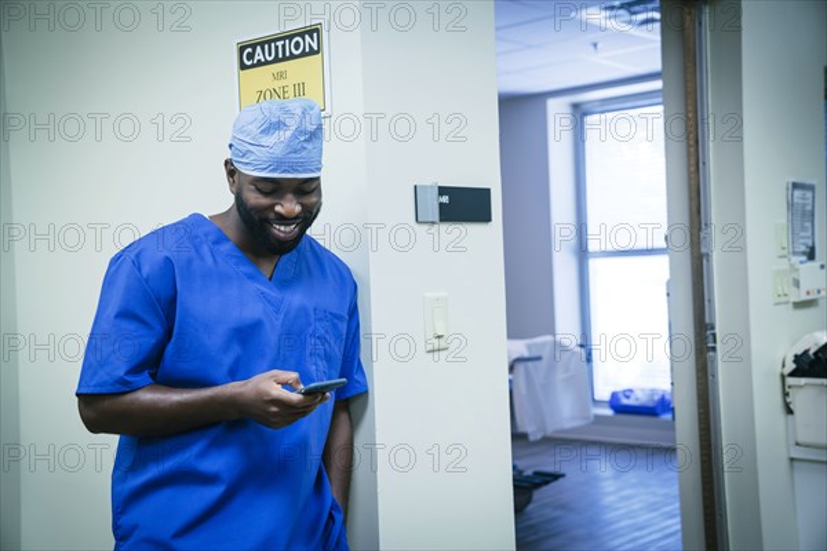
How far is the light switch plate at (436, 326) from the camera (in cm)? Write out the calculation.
Edges: (436, 292), (436, 352)
Actual span ≈ 12.8 cm
Span in the image = 352 - 292 = 60 px
Focal length ≈ 890 px
Distance from the camera = focal length × actual span / span in the image = 890 × 12.8 / 60 = 189.9 cm
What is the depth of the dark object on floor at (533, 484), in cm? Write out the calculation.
Edges: (512, 476), (564, 476)
Actual span ≈ 26.2 cm
Span in the image = 564 - 512 = 52 px
Distance from the camera = focal length × actual span / span in the image = 890 × 26.2 / 52 = 448.4 cm
